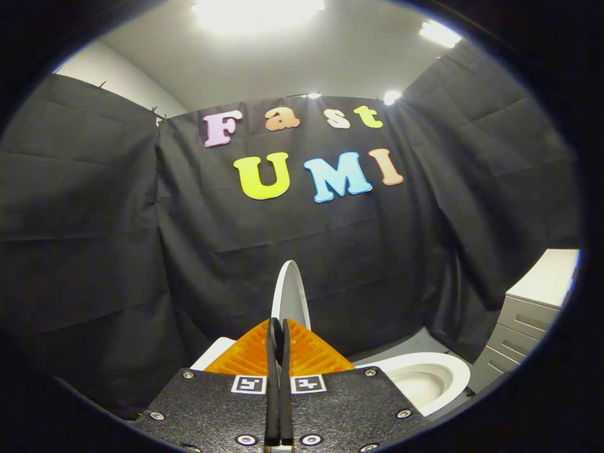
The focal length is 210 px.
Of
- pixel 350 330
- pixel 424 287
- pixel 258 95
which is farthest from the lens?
pixel 258 95

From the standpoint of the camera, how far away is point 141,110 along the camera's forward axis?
0.901m

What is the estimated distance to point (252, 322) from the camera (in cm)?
88.8

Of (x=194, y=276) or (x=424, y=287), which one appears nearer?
(x=194, y=276)

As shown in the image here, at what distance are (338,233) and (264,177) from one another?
553mm

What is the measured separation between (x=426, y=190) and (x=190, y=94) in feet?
10.524

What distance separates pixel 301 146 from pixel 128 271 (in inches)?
48.29

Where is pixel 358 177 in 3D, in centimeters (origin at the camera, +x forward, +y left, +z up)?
(122.2, -35.4, 35.2)

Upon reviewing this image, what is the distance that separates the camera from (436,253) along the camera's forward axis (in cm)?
109.7

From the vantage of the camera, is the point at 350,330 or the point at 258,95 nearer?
the point at 350,330

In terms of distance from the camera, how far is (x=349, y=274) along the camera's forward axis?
1.055 meters

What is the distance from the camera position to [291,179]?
3.823 ft

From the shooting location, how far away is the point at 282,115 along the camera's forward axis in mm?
1288

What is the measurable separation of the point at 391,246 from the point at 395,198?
347 mm

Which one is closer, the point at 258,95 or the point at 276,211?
the point at 276,211

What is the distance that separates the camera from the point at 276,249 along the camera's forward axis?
1.036 m

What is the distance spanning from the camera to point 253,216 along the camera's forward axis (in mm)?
1062

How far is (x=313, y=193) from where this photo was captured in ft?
3.811

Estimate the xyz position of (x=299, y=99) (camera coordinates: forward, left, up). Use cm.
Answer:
(136.1, -1.0, 116.5)

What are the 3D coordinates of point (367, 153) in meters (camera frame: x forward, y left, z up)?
(1.272, -0.447, 0.562)

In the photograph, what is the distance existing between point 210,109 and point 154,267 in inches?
51.70

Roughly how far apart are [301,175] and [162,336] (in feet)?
3.914

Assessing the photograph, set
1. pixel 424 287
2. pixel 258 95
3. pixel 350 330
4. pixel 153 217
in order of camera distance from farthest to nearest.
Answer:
pixel 258 95 → pixel 424 287 → pixel 350 330 → pixel 153 217
